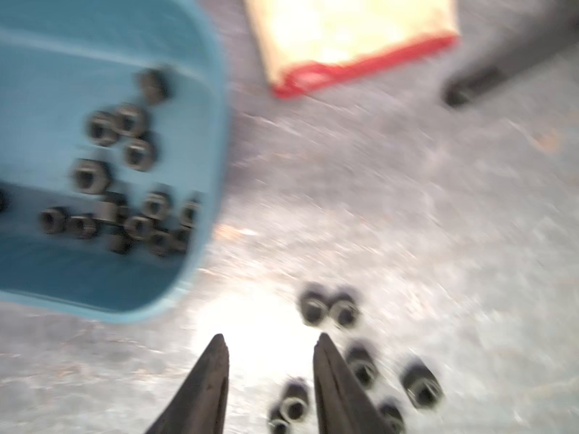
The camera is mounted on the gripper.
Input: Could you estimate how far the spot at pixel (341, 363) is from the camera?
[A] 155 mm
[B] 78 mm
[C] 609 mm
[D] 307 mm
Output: B
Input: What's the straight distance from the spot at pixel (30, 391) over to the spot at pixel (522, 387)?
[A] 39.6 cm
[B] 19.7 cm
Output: A
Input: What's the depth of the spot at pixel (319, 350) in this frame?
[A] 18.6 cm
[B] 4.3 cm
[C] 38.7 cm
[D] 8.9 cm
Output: D
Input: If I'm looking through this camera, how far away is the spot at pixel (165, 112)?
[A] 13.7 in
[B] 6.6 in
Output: B
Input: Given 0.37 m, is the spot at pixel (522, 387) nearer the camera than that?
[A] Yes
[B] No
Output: A
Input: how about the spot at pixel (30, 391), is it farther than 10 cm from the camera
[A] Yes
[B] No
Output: A
